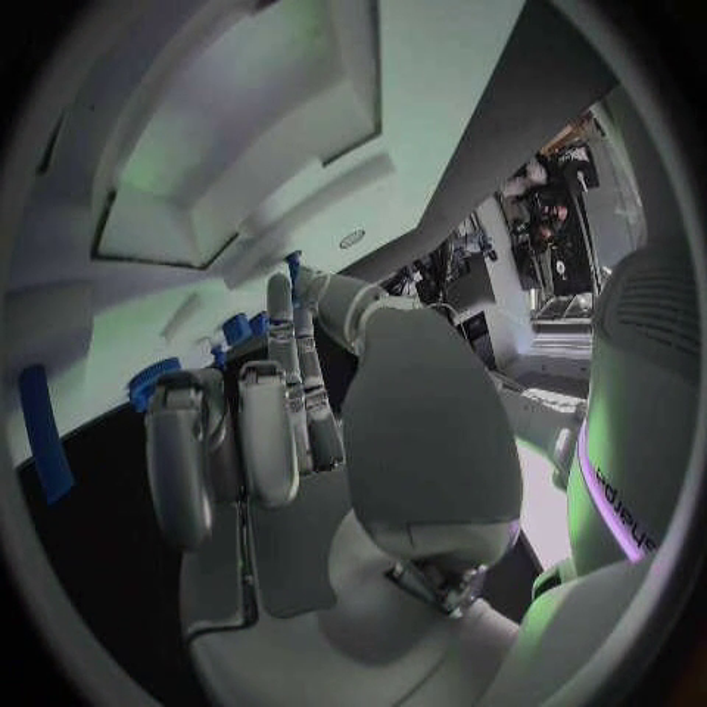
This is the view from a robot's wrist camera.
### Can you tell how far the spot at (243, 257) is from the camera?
The z-distance from the camera to the spot at (243, 257) is 9.4 centimetres.

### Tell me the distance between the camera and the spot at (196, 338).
Along the camera's viewing axis, the spot at (196, 338) is 15.7 centimetres out.

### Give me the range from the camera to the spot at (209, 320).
Seen from the camera, the spot at (209, 320) lies at a depth of 13.9 centimetres.

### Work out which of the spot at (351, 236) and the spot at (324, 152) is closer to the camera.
Between the spot at (351, 236) and the spot at (324, 152), the one more in the foreground is the spot at (324, 152).

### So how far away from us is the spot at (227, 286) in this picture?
The depth of the spot at (227, 286) is 11.1 centimetres.

